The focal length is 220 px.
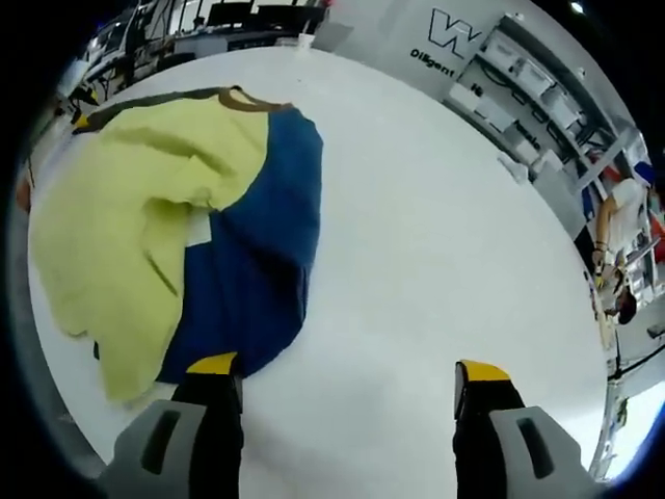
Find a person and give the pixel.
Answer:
[621, 238]

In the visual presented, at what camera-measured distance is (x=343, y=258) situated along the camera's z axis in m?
0.173

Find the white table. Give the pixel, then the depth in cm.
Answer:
[436, 260], 20.7 cm

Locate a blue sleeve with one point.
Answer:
(260, 260)

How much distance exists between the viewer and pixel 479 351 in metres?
0.172

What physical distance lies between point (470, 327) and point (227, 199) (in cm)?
24.6

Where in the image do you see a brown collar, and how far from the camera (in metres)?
(249, 101), 0.238 metres

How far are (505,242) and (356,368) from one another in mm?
310

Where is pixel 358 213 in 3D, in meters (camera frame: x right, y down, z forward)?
(0.013, -0.043, 0.201)

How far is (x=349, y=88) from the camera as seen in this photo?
1.281 feet

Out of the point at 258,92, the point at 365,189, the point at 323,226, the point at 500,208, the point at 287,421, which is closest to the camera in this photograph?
the point at 287,421

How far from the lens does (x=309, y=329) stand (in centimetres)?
13.9

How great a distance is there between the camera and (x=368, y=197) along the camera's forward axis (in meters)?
0.217

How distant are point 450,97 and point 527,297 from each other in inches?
74.77

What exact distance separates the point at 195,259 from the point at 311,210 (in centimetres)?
9.6

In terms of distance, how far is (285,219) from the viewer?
15.7cm

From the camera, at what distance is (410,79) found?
1.722 meters

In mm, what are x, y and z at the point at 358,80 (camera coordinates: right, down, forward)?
(38, -503, 463)

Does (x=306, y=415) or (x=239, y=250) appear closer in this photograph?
(x=306, y=415)

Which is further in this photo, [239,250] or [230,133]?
[230,133]

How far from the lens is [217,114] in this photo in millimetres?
204
